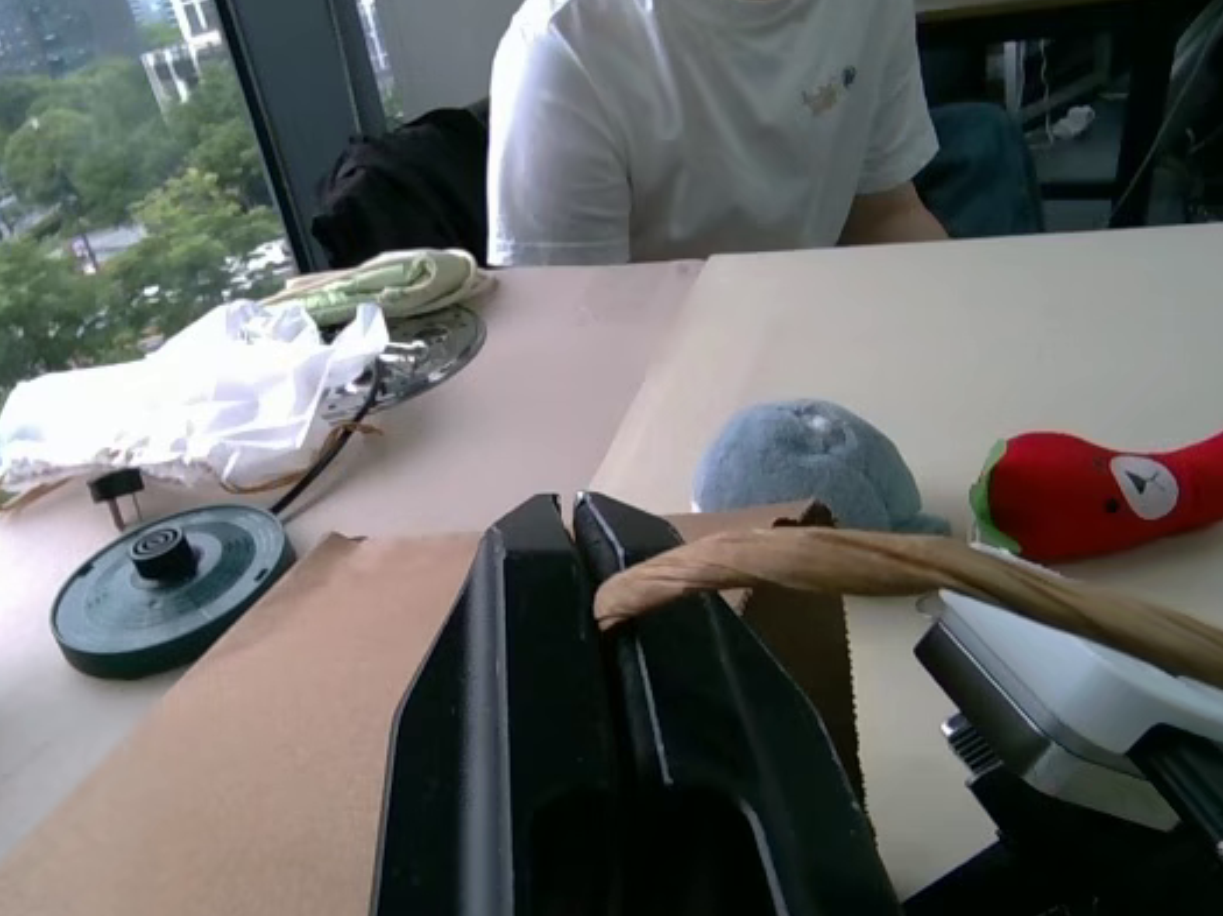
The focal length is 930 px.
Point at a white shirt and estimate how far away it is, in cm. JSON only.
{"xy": [720, 82], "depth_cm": 78.2}
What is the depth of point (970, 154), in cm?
101.1
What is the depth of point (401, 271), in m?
0.703
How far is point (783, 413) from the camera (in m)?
0.354
